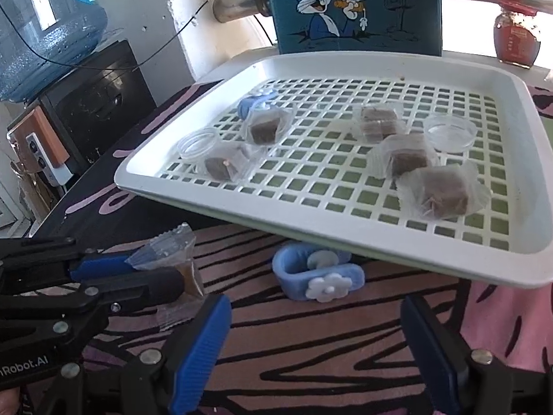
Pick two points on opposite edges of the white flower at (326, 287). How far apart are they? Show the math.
Real span ≈ 2.2 cm
Endpoints: (305, 294), (351, 280)
Apparent span = sqrt((351 - 305)^2 + (294 - 280)^2) = 48 px
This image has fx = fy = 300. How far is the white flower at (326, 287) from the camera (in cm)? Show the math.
Distance from the camera = focal length * real span / apparent span = 300 * 2.2 / 48 = 13.8 cm
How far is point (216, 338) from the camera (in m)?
0.10
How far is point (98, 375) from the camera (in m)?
0.06
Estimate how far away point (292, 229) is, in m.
0.13
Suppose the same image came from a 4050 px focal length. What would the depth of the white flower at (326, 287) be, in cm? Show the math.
Distance from the camera = focal length * real span / apparent span = 4050 * 2.2 / 48 = 185.6 cm
